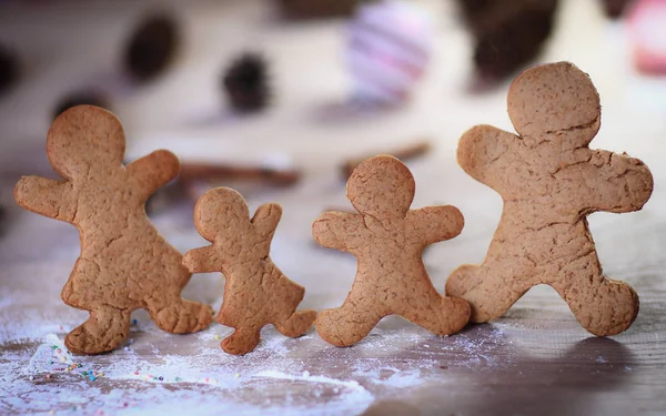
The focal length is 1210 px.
<question>Guess how far the tall gingerbread man cookie located at column 551, row 202 is from the lens. A rough figure will do. Answer in a sentence.</question>
<answer>In camera coordinates, the tall gingerbread man cookie located at column 551, row 202 has a depth of 481 mm.</answer>
<question>The point at column 367, row 312 vs the blurred pine cone located at column 151, row 48, which is nearer the lens? Answer in a sentence.</question>
<answer>Between the point at column 367, row 312 and the blurred pine cone located at column 151, row 48, the one more in the foreground is the point at column 367, row 312.</answer>
<question>How far does the point at column 422, row 72 lie from the point of view of this shot? A rough figure will do. Answer in a sentence.</question>
<answer>The point at column 422, row 72 lies at roughly 809 mm from the camera.</answer>
<question>Who is nearer to the camera, the point at column 532, row 109 or the point at column 627, row 224? Answer in a sentence.</question>
<answer>When the point at column 532, row 109 and the point at column 627, row 224 are compared by distance to the camera, the closer is the point at column 532, row 109.</answer>
<question>What is the direct line distance between the tall gingerbread man cookie located at column 551, row 202 and the blurred pine cone located at column 151, row 48? A rough figure will do. Answer in a sentence.</question>
<answer>The real-world distance between the tall gingerbread man cookie located at column 551, row 202 and the blurred pine cone located at column 151, row 48 is approximately 421 mm.</answer>
<question>Distance from the point at column 627, row 224 to the point at column 422, row 72? A rough figure will do. Answer in a sentence.</question>
<answer>The 3D distance between the point at column 422, row 72 and the point at column 627, row 224 comes to 239 mm.</answer>
